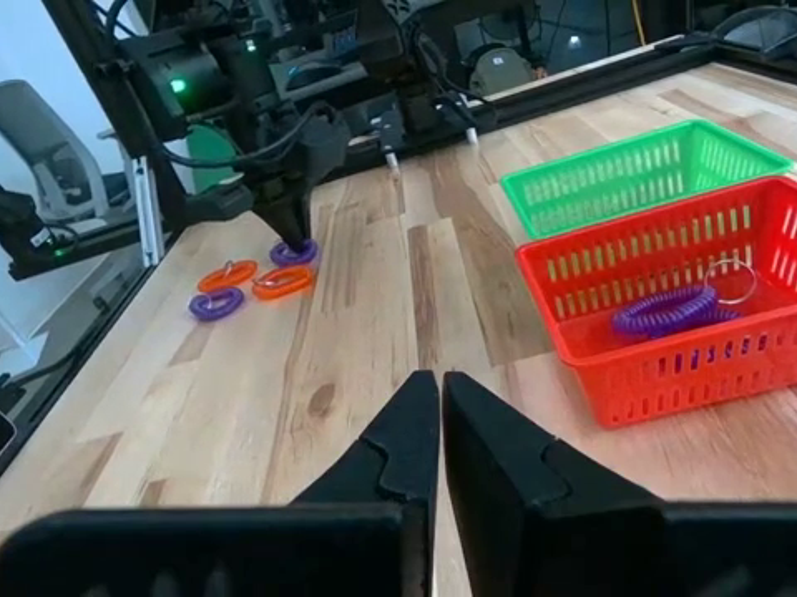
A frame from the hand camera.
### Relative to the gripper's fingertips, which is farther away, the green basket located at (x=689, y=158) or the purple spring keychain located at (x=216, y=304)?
purple spring keychain

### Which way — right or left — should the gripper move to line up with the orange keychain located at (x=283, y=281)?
left

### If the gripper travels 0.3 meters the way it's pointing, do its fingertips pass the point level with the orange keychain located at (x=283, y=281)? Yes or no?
no

